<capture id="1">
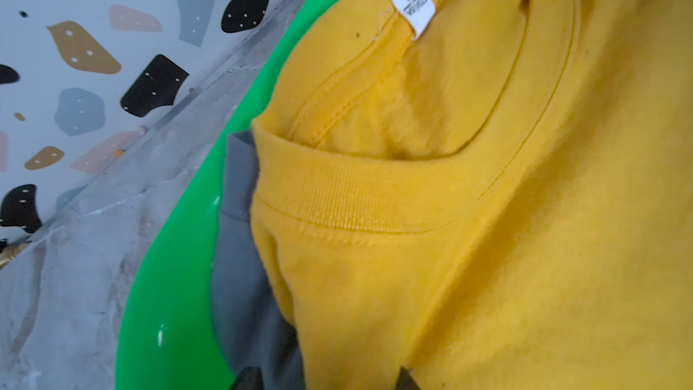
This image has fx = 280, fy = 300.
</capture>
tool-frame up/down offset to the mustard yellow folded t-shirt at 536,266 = up: 3 cm
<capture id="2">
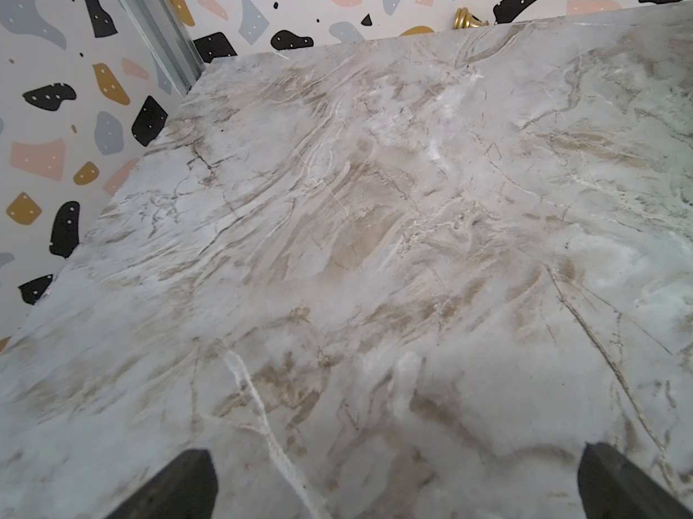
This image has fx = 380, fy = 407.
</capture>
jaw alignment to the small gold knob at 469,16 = right: 7 cm, then up: 11 cm
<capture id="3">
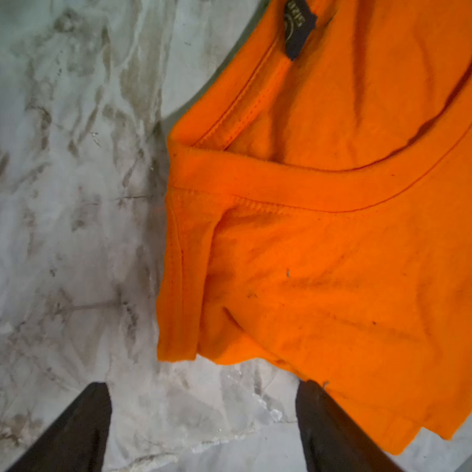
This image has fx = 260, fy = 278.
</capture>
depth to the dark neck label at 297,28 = 11 cm
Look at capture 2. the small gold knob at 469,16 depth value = 39 cm
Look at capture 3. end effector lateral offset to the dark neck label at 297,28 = right: 4 cm
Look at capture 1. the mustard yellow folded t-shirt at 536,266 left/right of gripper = right
